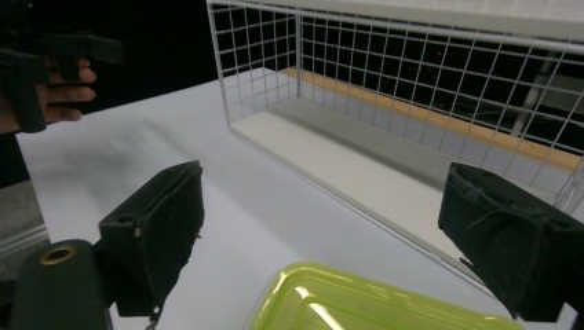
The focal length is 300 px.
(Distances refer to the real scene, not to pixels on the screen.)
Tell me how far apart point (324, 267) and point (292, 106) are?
36.0 centimetres

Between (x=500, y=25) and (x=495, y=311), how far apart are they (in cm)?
20.8

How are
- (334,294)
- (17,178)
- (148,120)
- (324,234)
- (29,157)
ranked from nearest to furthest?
(334,294)
(324,234)
(29,157)
(148,120)
(17,178)

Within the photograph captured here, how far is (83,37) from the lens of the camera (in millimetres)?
313

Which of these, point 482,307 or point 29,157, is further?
point 29,157

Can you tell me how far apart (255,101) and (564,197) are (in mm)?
475

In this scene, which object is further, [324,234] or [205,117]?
[205,117]

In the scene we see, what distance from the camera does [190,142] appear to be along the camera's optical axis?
1.525 feet

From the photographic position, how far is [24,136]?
0.494 meters

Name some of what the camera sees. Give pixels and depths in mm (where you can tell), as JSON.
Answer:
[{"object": "container", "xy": [357, 303], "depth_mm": 202}, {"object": "rack", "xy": [413, 103]}]

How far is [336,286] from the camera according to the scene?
206mm

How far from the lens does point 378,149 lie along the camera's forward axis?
402 millimetres

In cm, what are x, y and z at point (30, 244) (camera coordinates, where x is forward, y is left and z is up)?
(122.4, 107.2, -32.4)

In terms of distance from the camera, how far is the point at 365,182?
34.7 centimetres

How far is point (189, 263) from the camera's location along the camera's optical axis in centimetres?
27.8

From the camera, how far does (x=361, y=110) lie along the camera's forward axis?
50.3 cm

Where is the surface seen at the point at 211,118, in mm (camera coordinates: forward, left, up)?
(529, 140, 83)

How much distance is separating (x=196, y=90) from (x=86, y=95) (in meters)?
0.318
